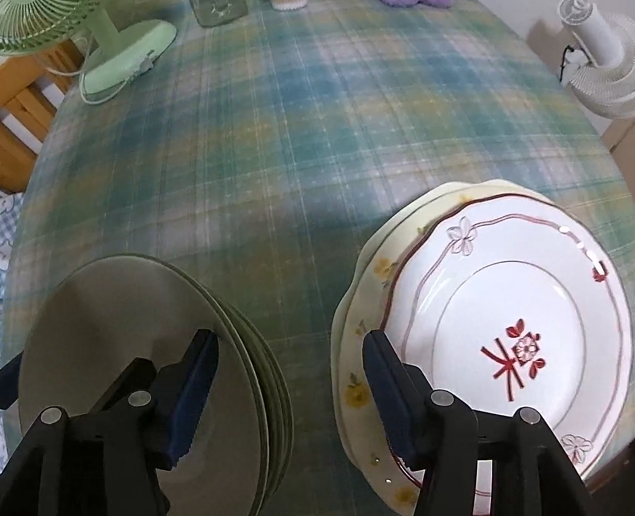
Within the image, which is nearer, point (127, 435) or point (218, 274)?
point (127, 435)

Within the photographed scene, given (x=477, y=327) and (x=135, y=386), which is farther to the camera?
(x=477, y=327)

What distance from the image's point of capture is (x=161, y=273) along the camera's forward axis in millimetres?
111

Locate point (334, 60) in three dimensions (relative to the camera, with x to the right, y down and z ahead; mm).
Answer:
(22, -206, 284)

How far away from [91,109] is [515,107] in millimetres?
505

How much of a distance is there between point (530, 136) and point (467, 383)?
23.9 centimetres

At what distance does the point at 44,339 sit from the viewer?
0.337ft

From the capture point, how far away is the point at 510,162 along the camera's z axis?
0.23 meters

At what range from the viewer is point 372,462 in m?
0.13

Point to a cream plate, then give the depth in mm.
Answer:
(363, 284), 158 mm

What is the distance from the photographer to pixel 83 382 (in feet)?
0.38

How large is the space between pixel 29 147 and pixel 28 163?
0.05 metres

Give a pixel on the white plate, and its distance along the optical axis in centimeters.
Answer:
(511,330), 15.6 centimeters

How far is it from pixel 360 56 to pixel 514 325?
11.46 inches

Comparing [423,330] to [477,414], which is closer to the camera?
[477,414]

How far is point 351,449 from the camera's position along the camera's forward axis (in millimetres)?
133

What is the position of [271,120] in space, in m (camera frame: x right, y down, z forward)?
(-0.039, -0.121, 0.256)

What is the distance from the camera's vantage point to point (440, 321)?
0.518ft

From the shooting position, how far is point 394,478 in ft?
0.40

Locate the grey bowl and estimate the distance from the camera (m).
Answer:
[113,324], 0.123 m
